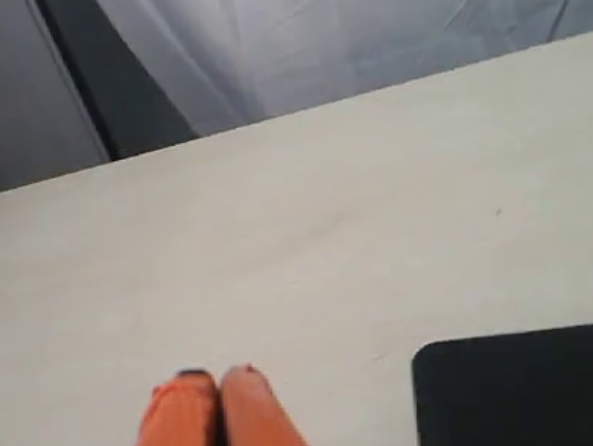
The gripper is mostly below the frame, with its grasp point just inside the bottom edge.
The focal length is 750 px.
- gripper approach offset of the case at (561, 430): 14.5 centimetres
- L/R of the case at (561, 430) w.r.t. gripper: right
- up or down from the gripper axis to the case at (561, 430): down
